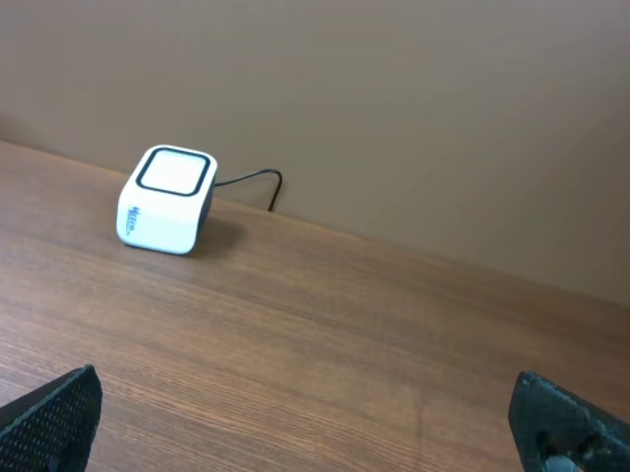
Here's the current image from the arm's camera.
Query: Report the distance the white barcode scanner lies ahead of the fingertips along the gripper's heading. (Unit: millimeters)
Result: about 377 millimetres
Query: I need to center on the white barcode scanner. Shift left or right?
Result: left
